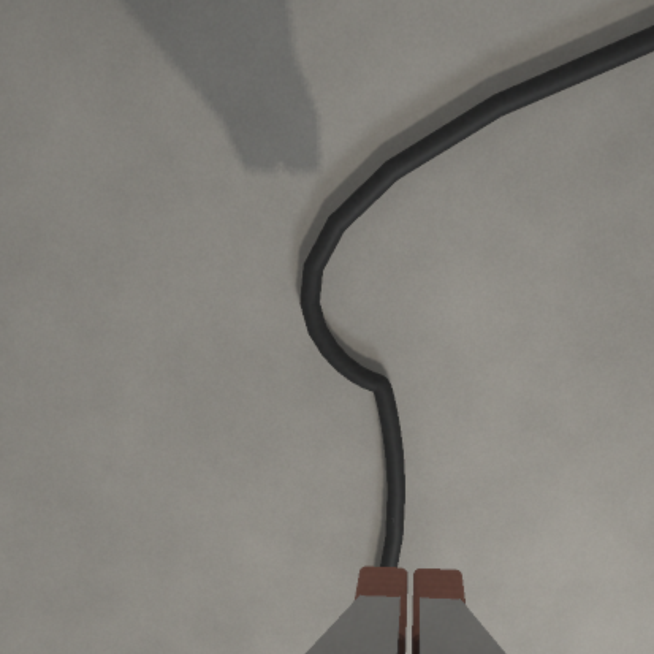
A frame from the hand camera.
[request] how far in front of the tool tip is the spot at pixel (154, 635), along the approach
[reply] About 88 mm.
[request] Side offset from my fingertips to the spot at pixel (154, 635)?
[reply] Something like 94 mm left.
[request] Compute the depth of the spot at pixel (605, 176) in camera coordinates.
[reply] It's about 172 mm away.
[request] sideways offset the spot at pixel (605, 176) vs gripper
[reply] About 54 mm right.
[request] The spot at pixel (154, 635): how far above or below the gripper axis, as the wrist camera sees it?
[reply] Should be 76 mm down.
